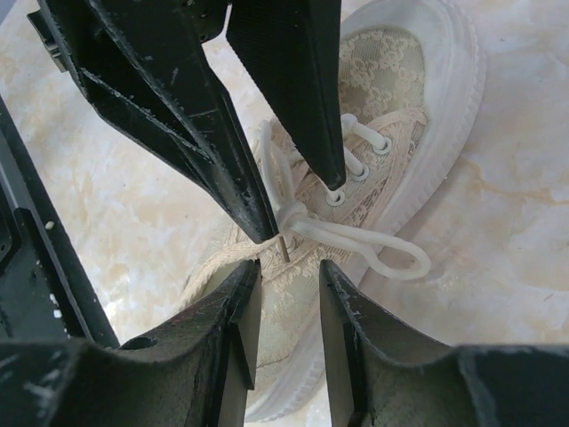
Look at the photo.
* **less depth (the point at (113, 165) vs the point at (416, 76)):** The point at (416, 76).
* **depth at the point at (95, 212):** 0.348m.
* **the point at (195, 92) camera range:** 0.101m.
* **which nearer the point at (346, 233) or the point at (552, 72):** The point at (346, 233).
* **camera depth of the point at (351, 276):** 0.193m.
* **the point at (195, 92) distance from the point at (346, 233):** 0.083m.
